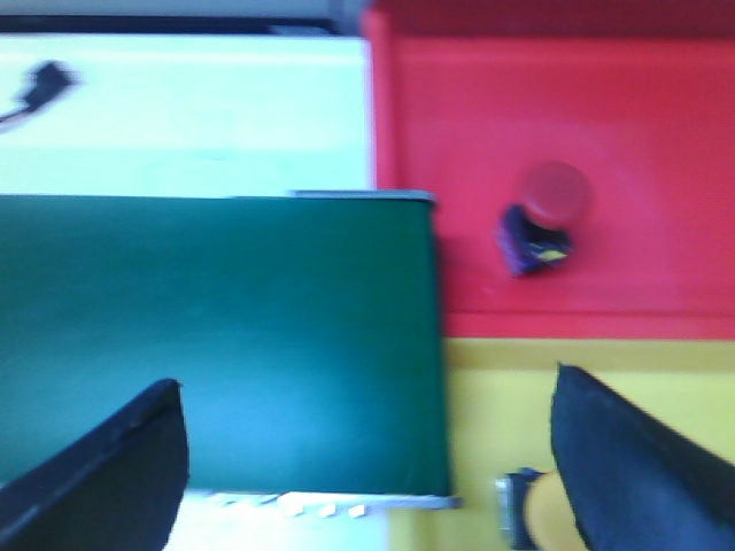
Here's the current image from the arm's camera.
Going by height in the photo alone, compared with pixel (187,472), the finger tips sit higher.
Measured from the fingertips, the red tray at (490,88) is 35.5cm away.
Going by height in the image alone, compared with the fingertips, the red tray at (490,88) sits higher.
